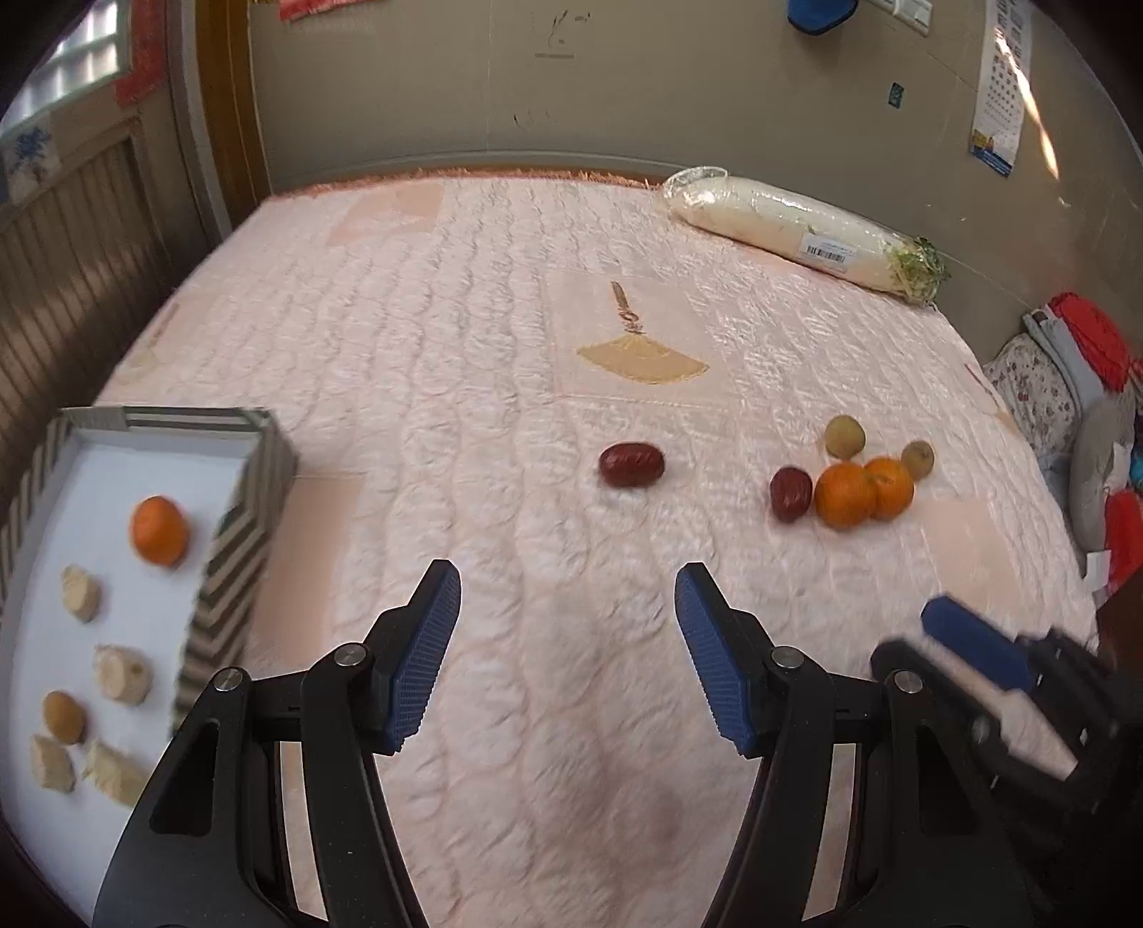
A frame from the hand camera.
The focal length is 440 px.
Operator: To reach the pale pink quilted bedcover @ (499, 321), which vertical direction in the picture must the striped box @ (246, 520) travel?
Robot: up
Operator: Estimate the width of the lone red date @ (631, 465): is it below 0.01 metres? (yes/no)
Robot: no
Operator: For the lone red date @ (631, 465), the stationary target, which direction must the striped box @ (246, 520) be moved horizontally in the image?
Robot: right
